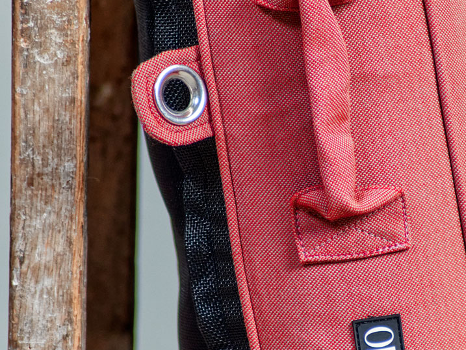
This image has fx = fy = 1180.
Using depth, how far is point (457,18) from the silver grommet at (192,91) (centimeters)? around 12.4 centimeters
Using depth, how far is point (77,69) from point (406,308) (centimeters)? around 19.2 centimeters
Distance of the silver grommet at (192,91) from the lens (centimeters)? around 52.5 centimeters
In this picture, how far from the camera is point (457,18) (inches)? around 20.9 inches
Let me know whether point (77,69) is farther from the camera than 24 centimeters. yes
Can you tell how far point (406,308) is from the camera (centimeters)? around 51.9 centimeters
